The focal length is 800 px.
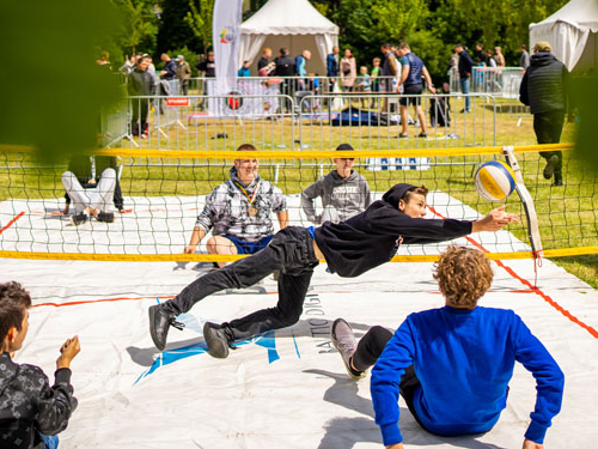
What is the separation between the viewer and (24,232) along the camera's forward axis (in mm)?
7687

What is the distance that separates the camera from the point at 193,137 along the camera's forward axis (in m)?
14.7

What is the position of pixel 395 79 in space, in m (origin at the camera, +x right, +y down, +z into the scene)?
(1.88, -2.82, 15.60)

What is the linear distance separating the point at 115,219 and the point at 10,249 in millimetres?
1366

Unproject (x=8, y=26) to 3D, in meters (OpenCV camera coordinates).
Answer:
(-0.19, -0.13, 0.52)

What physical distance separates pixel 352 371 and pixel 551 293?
82.9 inches

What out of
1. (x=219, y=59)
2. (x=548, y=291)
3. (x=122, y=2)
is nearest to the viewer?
(x=122, y=2)

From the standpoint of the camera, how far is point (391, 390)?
3068mm

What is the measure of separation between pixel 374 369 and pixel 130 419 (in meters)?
1.24

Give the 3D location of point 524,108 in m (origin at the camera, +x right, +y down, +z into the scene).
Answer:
(5.01, -2.58, 17.77)

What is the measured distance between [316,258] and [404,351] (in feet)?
4.47

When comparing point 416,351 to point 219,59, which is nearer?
point 416,351

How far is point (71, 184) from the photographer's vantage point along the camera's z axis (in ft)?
2.39

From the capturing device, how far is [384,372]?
3.10 metres

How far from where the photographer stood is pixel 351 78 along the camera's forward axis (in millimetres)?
17154

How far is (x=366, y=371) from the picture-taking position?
4262 millimetres

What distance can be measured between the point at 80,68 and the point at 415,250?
657 cm

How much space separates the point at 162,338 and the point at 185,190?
5.61 meters

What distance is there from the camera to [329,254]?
14.5ft

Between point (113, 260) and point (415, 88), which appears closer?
point (113, 260)

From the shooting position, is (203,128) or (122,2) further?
(203,128)

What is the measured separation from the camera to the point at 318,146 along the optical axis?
13204 mm

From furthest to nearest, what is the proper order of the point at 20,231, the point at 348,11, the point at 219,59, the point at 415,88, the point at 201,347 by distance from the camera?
the point at 219,59 → the point at 415,88 → the point at 20,231 → the point at 201,347 → the point at 348,11
